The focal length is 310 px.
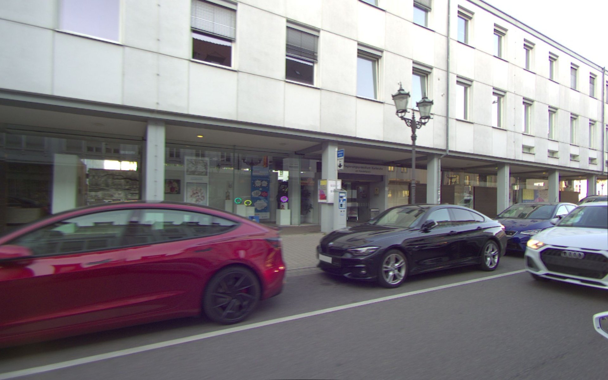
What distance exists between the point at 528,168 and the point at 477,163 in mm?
6090

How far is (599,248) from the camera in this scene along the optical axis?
490cm

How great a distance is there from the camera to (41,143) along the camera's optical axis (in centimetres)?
1347

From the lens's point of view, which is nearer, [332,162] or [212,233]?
[212,233]

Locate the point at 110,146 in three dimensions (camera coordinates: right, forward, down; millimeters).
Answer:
(-8553, 13621, -1942)

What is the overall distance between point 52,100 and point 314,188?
10.5 metres

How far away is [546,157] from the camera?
2065cm

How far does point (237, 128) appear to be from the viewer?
10608 mm

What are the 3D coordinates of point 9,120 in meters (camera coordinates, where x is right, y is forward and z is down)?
(-9.04, 9.51, -2.10)

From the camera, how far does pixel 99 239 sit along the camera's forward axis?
443 cm

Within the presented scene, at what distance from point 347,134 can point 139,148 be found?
941 centimetres

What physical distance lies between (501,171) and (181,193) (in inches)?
704

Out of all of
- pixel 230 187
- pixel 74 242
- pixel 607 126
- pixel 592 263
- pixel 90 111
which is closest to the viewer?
pixel 74 242

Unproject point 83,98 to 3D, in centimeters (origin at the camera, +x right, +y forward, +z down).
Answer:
(-576, 805, -232)

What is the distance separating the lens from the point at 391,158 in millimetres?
17644

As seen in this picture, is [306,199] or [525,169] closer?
[306,199]

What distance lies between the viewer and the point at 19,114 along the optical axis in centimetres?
879

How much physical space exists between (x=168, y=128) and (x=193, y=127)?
0.87 metres

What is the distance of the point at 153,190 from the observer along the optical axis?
9.18m

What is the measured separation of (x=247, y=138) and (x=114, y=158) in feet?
39.1

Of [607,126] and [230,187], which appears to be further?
[607,126]

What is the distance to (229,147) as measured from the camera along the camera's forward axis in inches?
543

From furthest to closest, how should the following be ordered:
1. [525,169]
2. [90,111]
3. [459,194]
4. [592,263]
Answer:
[525,169]
[459,194]
[90,111]
[592,263]
